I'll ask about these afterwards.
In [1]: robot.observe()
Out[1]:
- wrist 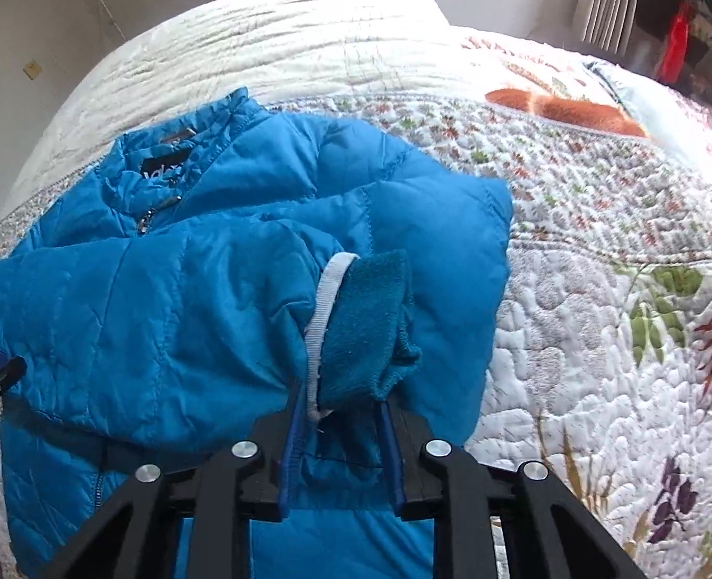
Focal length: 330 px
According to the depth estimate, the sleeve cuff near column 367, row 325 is 12.2 cm from the camera.
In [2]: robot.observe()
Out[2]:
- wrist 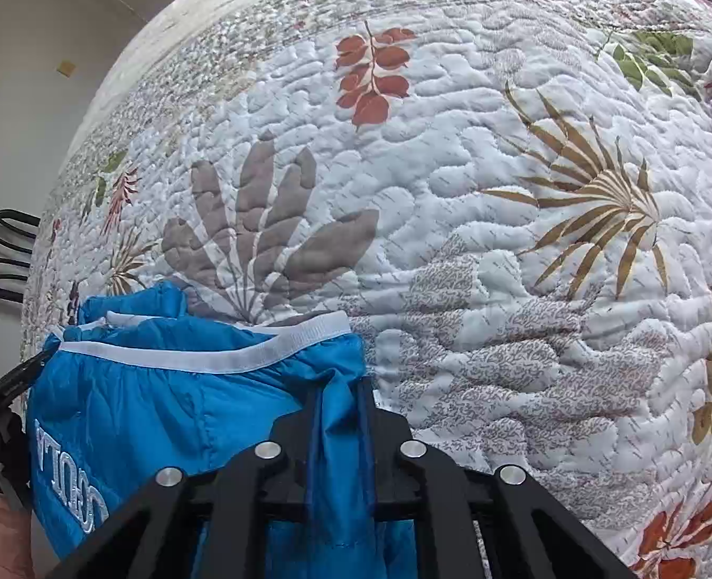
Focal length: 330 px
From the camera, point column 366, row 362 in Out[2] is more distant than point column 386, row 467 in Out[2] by 5.7 cm.
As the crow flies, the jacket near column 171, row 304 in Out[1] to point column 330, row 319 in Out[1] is 9.5 cm.
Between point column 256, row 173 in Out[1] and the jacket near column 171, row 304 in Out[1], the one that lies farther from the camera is point column 256, row 173 in Out[1].
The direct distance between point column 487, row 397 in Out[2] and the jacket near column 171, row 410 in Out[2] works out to 13.7 cm.
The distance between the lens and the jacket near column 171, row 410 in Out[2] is 12.6 cm.
